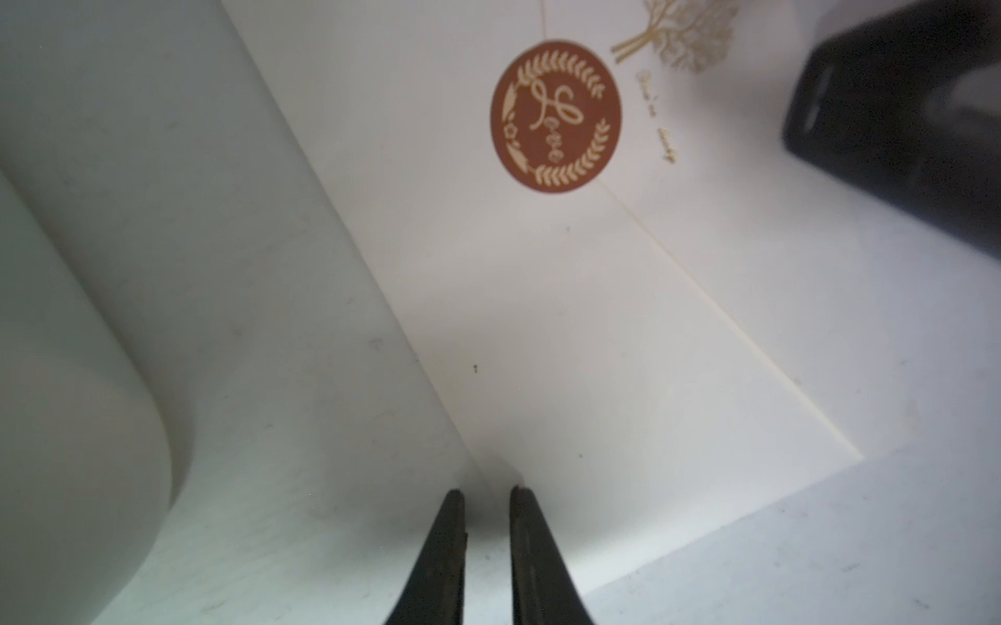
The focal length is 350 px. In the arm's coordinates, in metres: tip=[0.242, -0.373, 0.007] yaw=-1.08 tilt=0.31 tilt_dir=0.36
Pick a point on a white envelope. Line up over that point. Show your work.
White envelope: at (641, 324)
Going straight down, the gripper lands at: (495, 506)
Error right in the image ~ 0.034 m
Error up in the image ~ 0.047 m
Image right, in the arm's axes = (cos(yaw), sin(yaw)) = (cos(-1.08), sin(-1.08)) = (0.471, -0.882)
Image up, in the arm's axes = (-sin(yaw), cos(yaw)) = (0.882, 0.471)
Move = error right * image right + error up * image up = 0.034 * (0.471, -0.882) + 0.047 * (0.882, 0.471) = (0.057, -0.008) m
New position = tip + move = (0.242, -0.373) + (0.057, -0.008) = (0.299, -0.381) m
Length of the move = sqrt(0.057**2 + (-0.008)**2) = 0.058 m
Lined up before moving (within 0.02 m)? 0.058 >= 0.02, so no
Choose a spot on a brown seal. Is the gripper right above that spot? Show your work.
Brown seal: at (558, 107)
Going straight down, the gripper lands at: (495, 506)
Error right in the image ~ 0.013 m
Error up in the image ~ 0.093 m
Image right, in the arm's axes = (cos(yaw), sin(yaw)) = (cos(-1.08), sin(-1.08)) = (0.471, -0.882)
Image up, in the arm's axes = (-sin(yaw), cos(yaw)) = (0.882, 0.471)
Move = error right * image right + error up * image up = 0.013 * (0.471, -0.882) + 0.093 * (0.882, 0.471) = (0.088, 0.032) m
New position = tip + move = (0.242, -0.373) + (0.088, 0.032) = (0.330, -0.341) m
Length of the move = sqrt(0.088**2 + 0.032**2) = 0.094 m
Lined up (within 0.02 m)? 0.094 >= 0.02, so no
